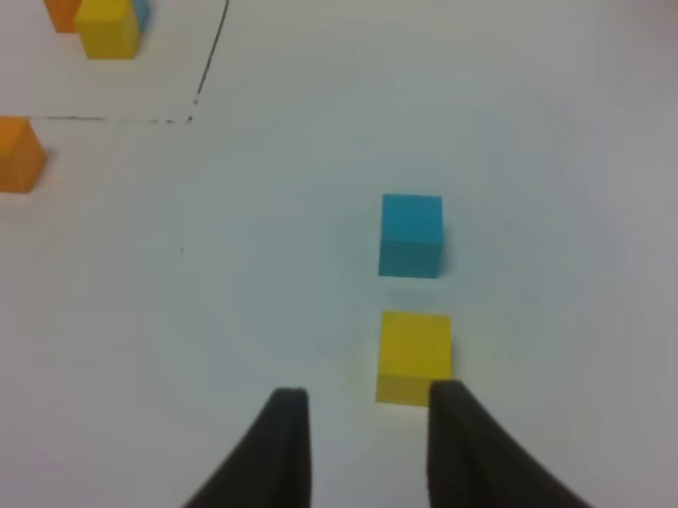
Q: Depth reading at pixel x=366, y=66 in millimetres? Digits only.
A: 566
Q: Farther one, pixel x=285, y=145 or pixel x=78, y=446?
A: pixel x=285, y=145
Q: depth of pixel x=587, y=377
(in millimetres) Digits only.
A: 377
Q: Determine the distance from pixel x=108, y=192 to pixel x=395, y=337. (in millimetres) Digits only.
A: 244
